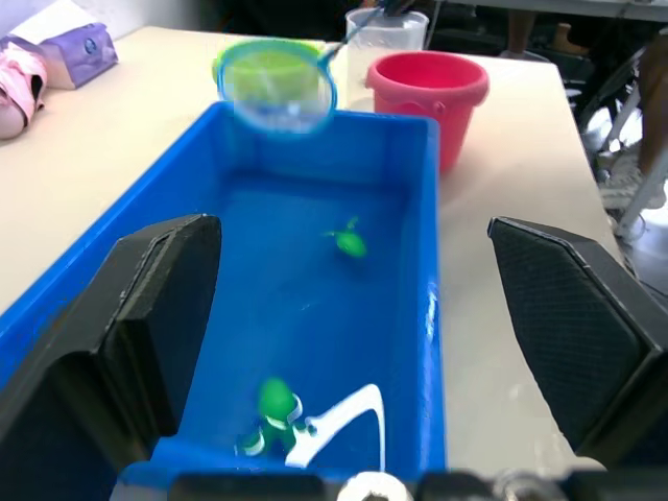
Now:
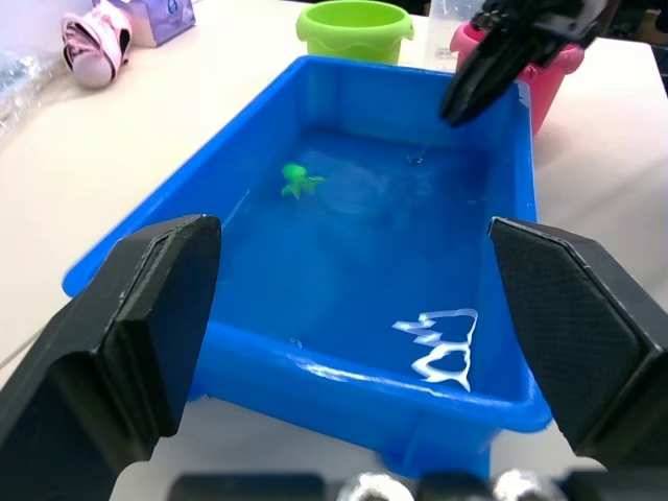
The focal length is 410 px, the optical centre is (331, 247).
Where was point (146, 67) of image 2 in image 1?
[64, 111]
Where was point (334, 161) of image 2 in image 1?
[259, 203]
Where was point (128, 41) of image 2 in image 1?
[41, 86]
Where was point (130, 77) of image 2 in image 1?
[47, 123]
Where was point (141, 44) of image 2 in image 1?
[58, 86]
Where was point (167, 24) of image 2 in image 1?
[86, 65]
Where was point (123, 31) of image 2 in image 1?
[34, 77]
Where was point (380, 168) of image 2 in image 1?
[305, 207]
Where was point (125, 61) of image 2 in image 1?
[40, 106]
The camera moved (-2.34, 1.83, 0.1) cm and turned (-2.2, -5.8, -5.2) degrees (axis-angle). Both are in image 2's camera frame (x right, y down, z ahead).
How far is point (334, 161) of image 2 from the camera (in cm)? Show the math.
In image 1: (259, 203)
Lens distortion: small
Without the rotation = (259, 203) rotated by (2.2, 5.8, 5.2) degrees = (306, 183)
Disparity in x = 306 - 334 = -28 px
Pixels from centre = 306 - 331 = -25 px
Depth = (focal length * move right - pixels from centre * move ahead) / disparity = (410 * (-2.34) - (-25) * 0.1) / (-28) = (-959.4 - (-2.5)) / (-28) = -956.9 / (-28) = 34.2 cm
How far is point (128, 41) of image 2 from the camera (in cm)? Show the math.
In image 1: (41, 86)
Lens distortion: small
Without the rotation = (41, 86) rotated by (2.2, 5.8, 5.2) degrees = (110, 55)
Disparity in x = 110 - 128 = -18 px
Pixels from centre = 110 - 331 = -221 px
Depth = (focal length * move right - pixels from centre * move ahead) / disparity = (410 * (-2.34) - (-221) * 0.1) / (-18) = (-959.4 - (-22.1)) / (-18) = -937.3 / (-18) = 52.1 cm
